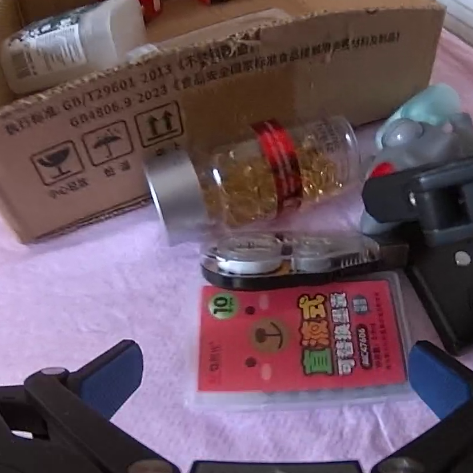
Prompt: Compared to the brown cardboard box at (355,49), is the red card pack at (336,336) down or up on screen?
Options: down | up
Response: down

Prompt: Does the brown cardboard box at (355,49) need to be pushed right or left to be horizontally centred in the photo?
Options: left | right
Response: left

